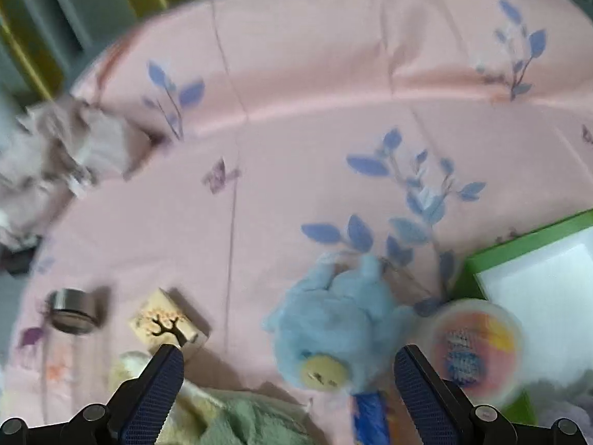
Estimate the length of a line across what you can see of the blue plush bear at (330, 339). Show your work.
Real size ≈ 9.7 cm
Endpoints: (288, 382), (387, 282)
Size in the image = √((387 - 288)² + (382 - 282)²) = 141 px
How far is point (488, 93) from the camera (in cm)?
38.5
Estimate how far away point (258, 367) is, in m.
0.27
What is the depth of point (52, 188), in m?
0.42
